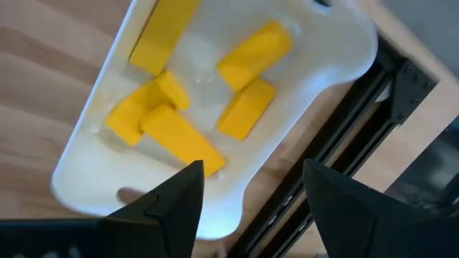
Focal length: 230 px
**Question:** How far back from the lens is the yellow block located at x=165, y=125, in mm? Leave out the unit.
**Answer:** 200

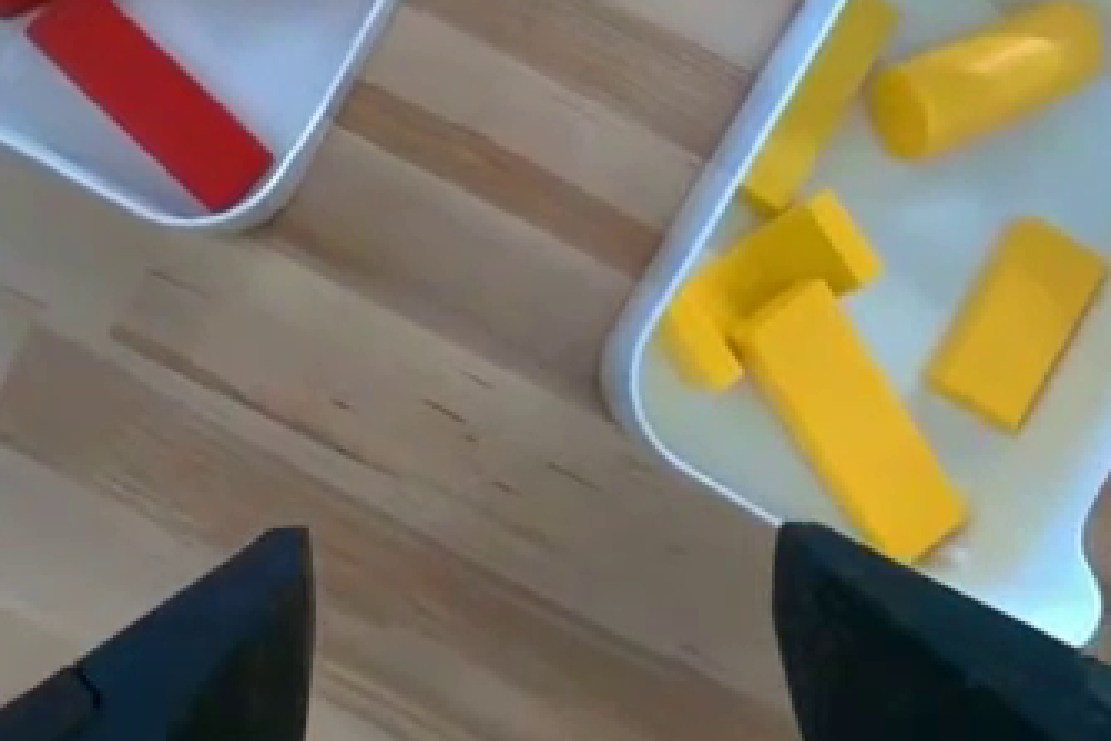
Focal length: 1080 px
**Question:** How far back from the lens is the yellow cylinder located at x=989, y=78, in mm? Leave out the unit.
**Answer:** 327

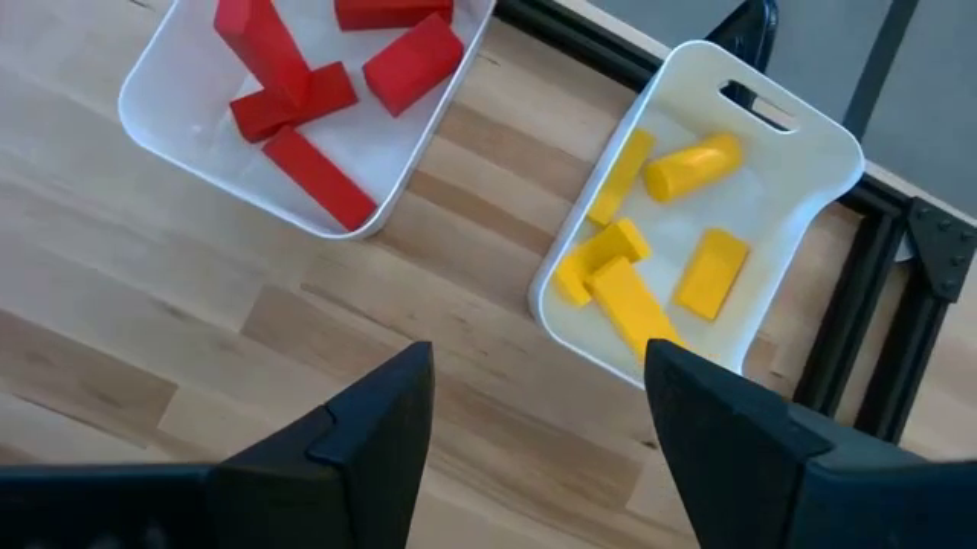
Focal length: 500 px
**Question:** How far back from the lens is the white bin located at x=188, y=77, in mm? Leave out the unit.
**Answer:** 278

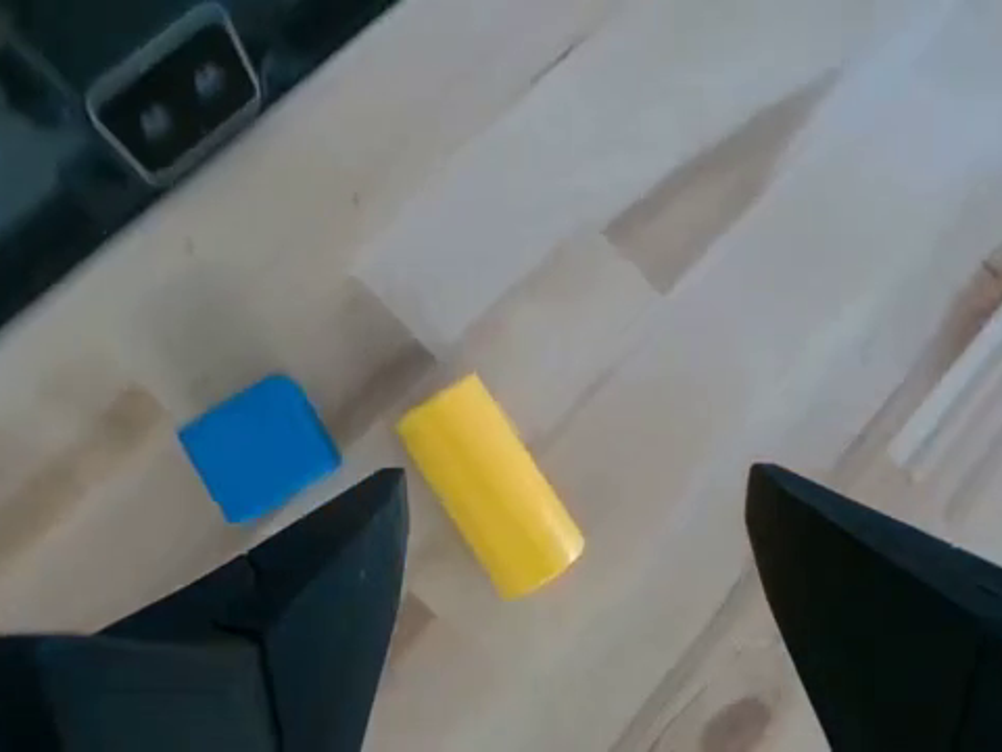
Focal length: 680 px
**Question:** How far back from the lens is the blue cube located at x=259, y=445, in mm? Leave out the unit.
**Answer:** 178

